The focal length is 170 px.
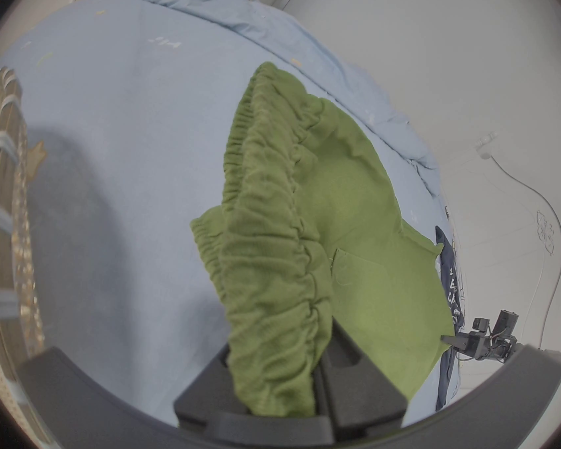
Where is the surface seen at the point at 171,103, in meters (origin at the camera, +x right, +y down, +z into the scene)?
(-0.106, -0.113, 0.124)

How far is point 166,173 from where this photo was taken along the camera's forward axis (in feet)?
0.36

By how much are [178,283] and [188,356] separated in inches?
1.87

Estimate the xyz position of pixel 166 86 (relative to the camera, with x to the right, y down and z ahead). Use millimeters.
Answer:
(-120, -139, 124)

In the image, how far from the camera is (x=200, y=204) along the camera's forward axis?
118mm

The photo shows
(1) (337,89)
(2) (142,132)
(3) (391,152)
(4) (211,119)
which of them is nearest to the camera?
(2) (142,132)

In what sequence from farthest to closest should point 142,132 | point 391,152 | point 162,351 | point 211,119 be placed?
point 391,152 > point 211,119 > point 142,132 > point 162,351

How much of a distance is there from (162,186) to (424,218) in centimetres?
63.3

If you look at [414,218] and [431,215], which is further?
[431,215]

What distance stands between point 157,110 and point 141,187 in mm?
79

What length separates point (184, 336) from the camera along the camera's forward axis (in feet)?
0.29

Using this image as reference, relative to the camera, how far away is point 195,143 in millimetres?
128

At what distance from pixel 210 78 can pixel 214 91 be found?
29mm

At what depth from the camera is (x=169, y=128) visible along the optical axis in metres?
0.12

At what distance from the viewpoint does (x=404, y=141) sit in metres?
0.46

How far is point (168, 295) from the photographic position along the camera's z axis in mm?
91

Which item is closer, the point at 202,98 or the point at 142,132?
the point at 142,132

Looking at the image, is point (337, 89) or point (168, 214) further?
point (337, 89)

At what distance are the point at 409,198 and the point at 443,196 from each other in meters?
0.85

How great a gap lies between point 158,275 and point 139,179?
0.07m

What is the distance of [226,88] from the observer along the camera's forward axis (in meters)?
0.17

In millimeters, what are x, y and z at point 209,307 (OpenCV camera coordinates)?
(-46, 54, 101)

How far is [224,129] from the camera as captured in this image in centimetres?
14.8
